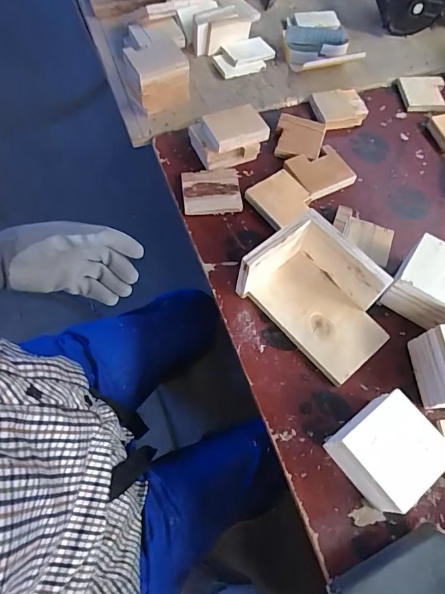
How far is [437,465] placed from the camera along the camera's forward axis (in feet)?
1.429

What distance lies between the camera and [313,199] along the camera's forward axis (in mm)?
651

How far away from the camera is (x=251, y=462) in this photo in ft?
2.162

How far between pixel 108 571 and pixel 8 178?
1338mm

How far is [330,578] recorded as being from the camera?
1.461 feet

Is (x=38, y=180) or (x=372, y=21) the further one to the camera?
(x=38, y=180)

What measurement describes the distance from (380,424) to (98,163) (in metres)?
1.178

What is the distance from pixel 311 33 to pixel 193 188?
16.77 inches

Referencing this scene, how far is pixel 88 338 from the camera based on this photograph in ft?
2.174

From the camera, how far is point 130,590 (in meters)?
0.454

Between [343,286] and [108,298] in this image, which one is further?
[343,286]

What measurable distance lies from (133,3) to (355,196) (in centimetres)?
53.7

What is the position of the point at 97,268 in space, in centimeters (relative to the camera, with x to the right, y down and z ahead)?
(-15.6, -3.6, 51.8)

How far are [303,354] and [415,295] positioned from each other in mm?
163

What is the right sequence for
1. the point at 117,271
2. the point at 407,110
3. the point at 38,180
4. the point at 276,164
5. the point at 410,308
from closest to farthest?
the point at 117,271 → the point at 410,308 → the point at 276,164 → the point at 407,110 → the point at 38,180

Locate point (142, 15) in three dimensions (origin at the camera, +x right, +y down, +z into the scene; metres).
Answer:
(-0.141, -0.498, 0.731)

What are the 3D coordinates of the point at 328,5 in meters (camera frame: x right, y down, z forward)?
(0.215, -0.593, 0.842)

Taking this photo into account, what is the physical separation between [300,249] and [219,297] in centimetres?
13.5

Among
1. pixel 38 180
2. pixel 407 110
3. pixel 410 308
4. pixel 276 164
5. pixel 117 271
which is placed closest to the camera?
pixel 117 271

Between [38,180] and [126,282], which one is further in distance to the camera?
[38,180]

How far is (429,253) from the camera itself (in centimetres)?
54.9

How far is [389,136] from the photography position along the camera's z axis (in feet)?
2.406

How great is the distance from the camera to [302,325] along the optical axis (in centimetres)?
55.8
